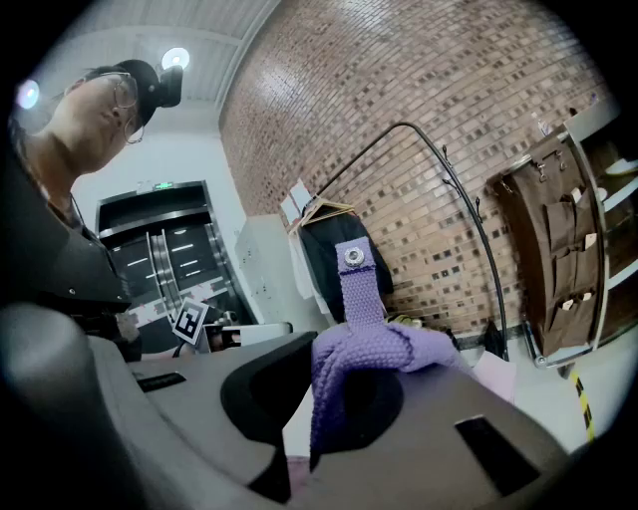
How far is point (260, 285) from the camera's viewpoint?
1764 millimetres

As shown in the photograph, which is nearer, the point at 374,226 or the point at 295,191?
the point at 374,226

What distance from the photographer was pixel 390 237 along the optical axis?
1.048m

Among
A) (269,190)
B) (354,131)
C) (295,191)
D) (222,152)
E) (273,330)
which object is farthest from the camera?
(222,152)

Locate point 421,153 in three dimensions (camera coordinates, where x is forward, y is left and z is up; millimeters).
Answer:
(737, -642, 645)

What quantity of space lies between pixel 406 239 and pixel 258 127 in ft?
7.785

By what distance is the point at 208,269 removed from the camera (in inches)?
81.07

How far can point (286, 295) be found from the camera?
1.545 metres

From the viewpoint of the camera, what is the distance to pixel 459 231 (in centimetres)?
72.7

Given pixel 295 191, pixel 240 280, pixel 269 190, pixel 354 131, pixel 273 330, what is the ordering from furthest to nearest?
pixel 240 280
pixel 269 190
pixel 295 191
pixel 354 131
pixel 273 330

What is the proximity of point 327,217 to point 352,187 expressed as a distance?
33.9 centimetres

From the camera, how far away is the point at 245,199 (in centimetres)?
241.4

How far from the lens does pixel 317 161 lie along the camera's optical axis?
4.146 ft

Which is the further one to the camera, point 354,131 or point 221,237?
point 221,237

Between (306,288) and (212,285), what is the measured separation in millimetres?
1835

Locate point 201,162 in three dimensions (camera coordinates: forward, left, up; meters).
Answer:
(2.304, 2.378, 1.887)

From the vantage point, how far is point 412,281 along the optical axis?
1.019 metres

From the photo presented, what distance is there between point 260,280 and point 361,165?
1569 millimetres

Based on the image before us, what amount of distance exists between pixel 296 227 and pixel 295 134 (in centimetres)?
110.2

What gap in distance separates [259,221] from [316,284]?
110.6 centimetres

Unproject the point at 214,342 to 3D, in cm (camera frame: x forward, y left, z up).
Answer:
(18.0, 15.6, -12.9)

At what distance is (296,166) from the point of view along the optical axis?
1448mm

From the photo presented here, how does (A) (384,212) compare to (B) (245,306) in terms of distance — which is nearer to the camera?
(A) (384,212)
